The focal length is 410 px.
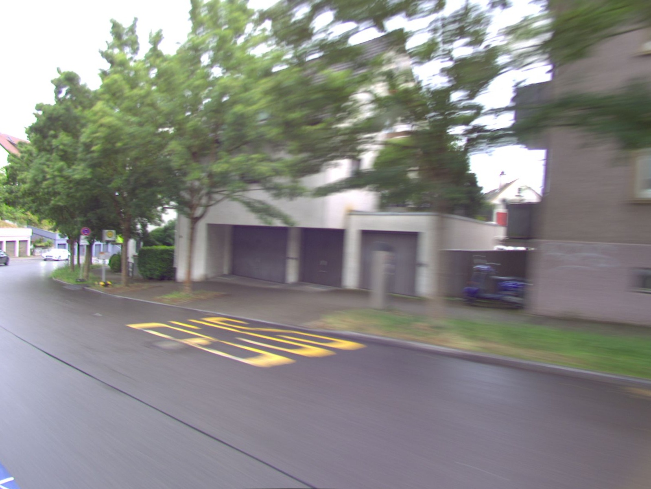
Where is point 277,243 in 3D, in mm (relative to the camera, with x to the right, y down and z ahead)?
(-2155, -26, 17929)

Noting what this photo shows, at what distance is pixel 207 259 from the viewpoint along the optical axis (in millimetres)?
19088

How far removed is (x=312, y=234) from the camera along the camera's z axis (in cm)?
1660

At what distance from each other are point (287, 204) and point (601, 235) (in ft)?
32.0

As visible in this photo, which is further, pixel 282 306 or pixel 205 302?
pixel 205 302

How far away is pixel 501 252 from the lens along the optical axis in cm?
1191

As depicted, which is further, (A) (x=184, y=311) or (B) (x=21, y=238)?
(B) (x=21, y=238)

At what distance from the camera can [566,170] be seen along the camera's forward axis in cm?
968

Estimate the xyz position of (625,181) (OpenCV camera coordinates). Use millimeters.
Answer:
(6331, -1302, 9118)

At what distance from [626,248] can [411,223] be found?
576cm

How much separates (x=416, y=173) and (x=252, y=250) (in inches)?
449

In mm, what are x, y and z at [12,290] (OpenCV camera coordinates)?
(-13860, 1971, 16977)

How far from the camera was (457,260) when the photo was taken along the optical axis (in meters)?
12.7

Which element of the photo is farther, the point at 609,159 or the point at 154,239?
the point at 154,239

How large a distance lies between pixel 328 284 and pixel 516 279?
702cm

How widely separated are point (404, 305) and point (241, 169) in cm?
609

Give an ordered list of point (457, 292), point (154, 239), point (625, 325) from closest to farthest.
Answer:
point (625, 325) → point (457, 292) → point (154, 239)

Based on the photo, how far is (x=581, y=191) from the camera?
955 cm

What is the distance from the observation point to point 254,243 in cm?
1890

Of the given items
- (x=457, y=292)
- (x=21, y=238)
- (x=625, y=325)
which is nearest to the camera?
(x=625, y=325)

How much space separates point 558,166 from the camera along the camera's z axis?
975cm

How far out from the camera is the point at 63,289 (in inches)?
733

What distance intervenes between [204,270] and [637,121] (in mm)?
16456
